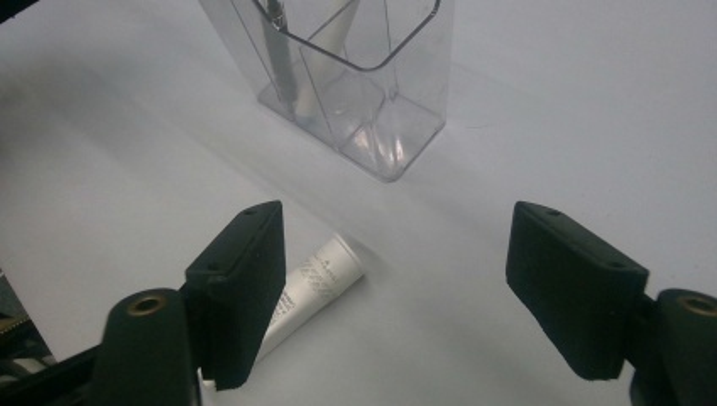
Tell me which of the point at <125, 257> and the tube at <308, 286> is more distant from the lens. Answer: In this photo, of the point at <125, 257> and the tube at <308, 286>, the more distant one is the point at <125, 257>.
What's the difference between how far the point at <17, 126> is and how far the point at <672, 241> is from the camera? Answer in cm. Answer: Relative to the camera, the point at <17, 126> is deeper than the point at <672, 241> by 11.4 centimeters.
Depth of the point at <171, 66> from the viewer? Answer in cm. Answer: The estimated depth of the point at <171, 66> from the camera is 29.8 centimeters.
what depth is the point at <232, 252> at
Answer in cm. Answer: The scene depth at the point at <232, 252> is 6.9 centimeters.
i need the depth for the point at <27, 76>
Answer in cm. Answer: The z-distance from the camera to the point at <27, 76> is 31.9 centimeters.
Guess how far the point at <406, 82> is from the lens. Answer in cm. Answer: The image puts the point at <406, 82> at a depth of 16.0 centimeters.
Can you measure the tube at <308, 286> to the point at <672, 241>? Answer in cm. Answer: The point at <672, 241> lies at a distance from the tube at <308, 286> of about 17.7 centimeters.
